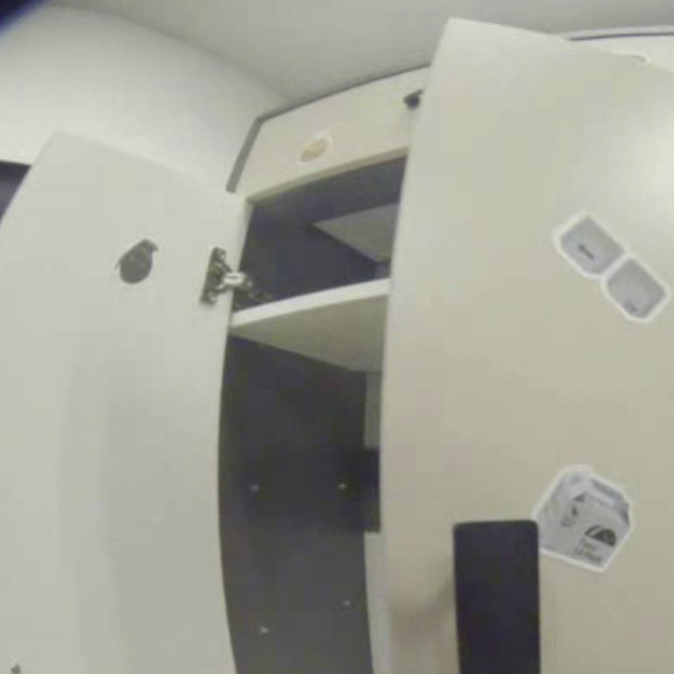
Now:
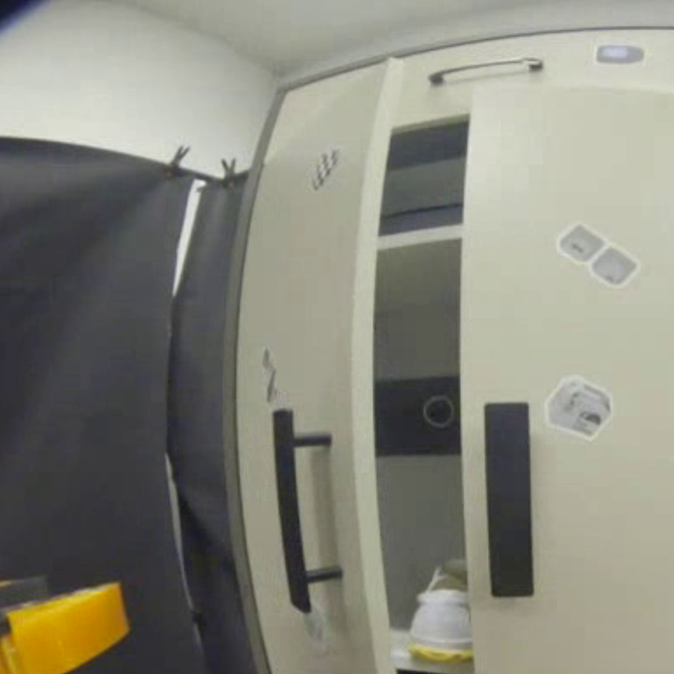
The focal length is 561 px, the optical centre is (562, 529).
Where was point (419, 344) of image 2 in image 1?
hidden
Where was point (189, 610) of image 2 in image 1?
hidden
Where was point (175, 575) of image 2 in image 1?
hidden
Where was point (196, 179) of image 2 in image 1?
hidden
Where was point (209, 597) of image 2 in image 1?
hidden
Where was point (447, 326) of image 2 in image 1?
hidden
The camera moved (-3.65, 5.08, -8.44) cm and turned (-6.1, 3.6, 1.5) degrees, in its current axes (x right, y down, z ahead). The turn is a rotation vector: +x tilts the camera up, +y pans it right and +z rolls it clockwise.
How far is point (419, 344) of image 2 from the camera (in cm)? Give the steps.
Match in image 1: hidden, so can't triangulate
Depth by eye ≈ 71.7 cm
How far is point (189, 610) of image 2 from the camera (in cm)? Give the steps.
Match in image 1: hidden, so can't triangulate
Depth by eye ≈ 104.8 cm
